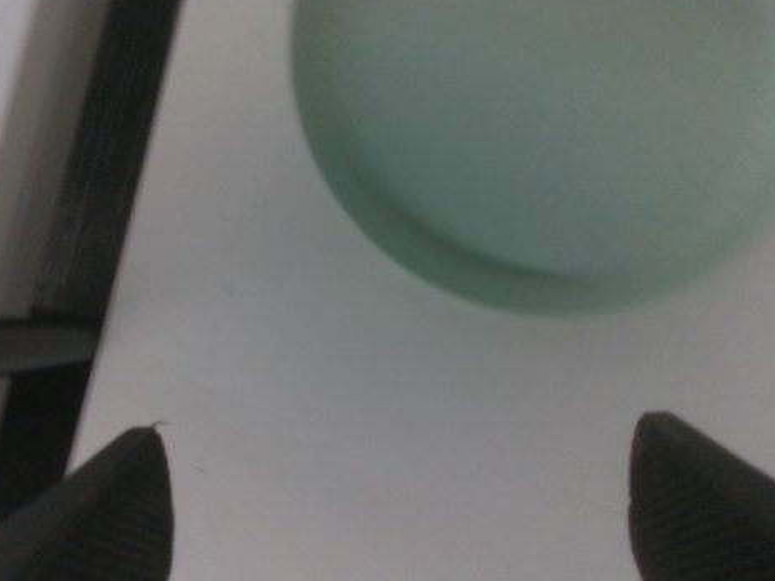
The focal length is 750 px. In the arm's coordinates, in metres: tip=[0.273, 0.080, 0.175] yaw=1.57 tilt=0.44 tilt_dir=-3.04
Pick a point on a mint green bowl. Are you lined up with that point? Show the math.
Mint green bowl: pixel (560, 125)
Where the gripper would land: (416, 385)
Offset right in the picture ~ 0.057 m
Offset up in the picture ~ 0.093 m
Picture right, in the arm's axes = (cos(yaw), sin(yaw)) = (cos(1.57), sin(1.57)) = (0.001, 1.000)
Picture up, in the arm's axes = (-sin(yaw), cos(yaw)) = (-1.000, 0.001)
Move = offset right * picture right + offset up * picture up = 0.057 * (0.001, 1.000) + 0.093 * (-1.000, 0.001) = (-0.093, 0.057) m
Goal = tip + move = (0.273, 0.080) + (-0.093, 0.057) = (0.180, 0.137) m
Length of the move = sqrt((-0.093)**2 + 0.057**2) = 0.109 m
Lined up (within 0.02 m)? 0.109 >= 0.02, so no
